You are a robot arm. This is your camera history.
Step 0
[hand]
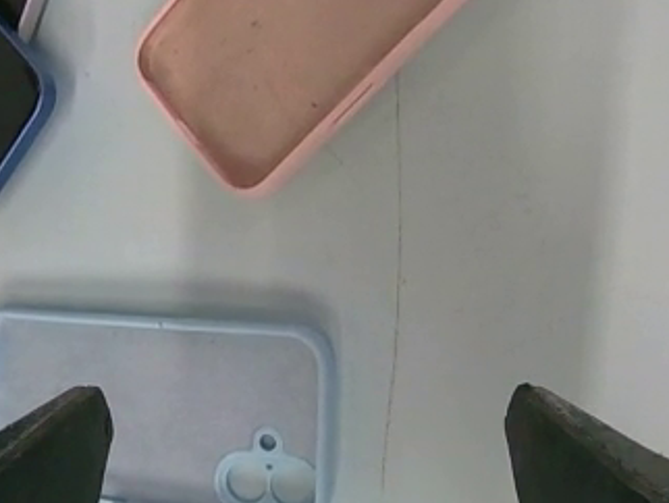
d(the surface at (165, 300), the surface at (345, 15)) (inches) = 4.7
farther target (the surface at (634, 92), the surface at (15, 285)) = surface at (15, 285)
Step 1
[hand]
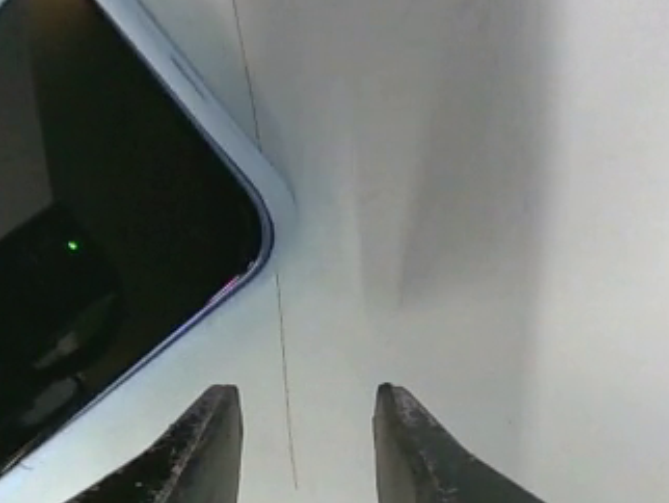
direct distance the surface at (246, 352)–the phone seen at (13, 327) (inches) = 2.1
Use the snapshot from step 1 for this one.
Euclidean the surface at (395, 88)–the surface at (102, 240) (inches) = 2.7
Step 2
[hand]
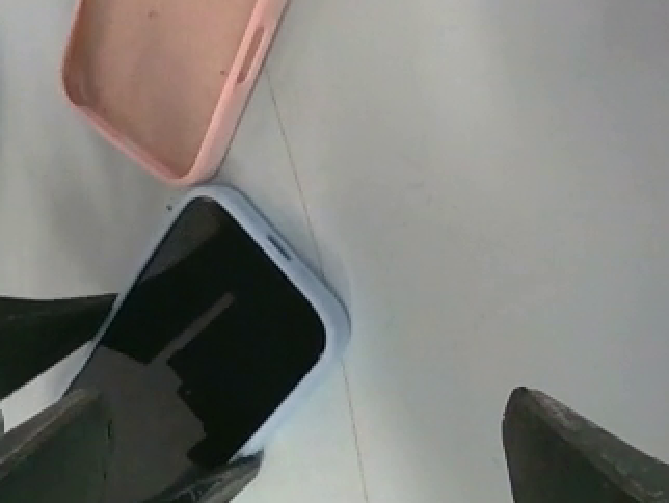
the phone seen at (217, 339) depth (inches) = 11.0
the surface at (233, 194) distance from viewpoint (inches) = 10.9
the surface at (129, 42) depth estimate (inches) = 11.5
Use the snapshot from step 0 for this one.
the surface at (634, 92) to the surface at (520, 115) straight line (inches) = 1.3
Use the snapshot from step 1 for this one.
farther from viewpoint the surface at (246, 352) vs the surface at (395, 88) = surface at (246, 352)
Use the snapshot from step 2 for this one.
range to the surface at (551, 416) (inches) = 4.9
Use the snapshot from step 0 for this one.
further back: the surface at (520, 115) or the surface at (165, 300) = surface at (165, 300)
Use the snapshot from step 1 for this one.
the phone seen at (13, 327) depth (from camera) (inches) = 7.3
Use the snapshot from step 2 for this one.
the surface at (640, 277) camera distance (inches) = 8.5
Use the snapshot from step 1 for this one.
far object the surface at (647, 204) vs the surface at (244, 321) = surface at (244, 321)
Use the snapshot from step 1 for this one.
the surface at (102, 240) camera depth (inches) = 6.8
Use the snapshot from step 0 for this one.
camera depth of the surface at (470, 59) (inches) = 10.4
